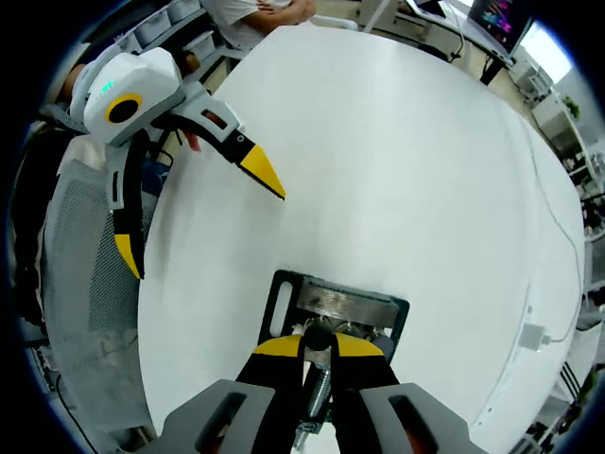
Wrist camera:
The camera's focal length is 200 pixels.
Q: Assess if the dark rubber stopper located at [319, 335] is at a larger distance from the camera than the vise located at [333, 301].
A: no
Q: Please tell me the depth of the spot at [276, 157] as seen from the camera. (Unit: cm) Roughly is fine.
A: approximately 20 cm
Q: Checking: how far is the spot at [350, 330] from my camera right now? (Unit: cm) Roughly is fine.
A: approximately 13 cm
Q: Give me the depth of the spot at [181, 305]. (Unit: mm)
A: approximately 186 mm
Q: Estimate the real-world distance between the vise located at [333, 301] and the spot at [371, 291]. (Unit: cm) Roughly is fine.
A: approximately 6 cm
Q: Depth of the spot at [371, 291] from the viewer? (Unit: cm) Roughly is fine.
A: approximately 18 cm
